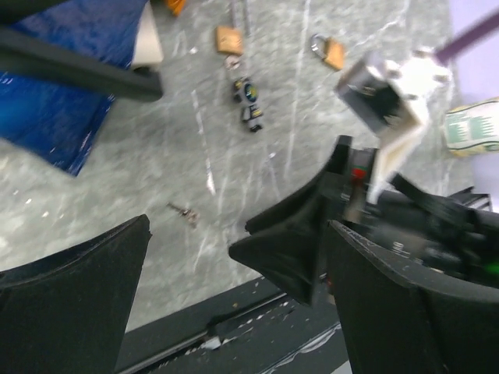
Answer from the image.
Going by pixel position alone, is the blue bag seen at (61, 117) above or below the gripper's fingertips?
The blue bag seen at (61, 117) appears above the gripper's fingertips in the camera image.

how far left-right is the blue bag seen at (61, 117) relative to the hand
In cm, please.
Around 13.7 cm left.

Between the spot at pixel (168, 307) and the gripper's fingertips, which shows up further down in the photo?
The spot at pixel (168, 307) is further down in the photo.

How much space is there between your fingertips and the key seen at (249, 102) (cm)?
21.2 cm, roughly.

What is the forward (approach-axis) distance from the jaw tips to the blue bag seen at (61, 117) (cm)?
Roughly 10.4 cm.

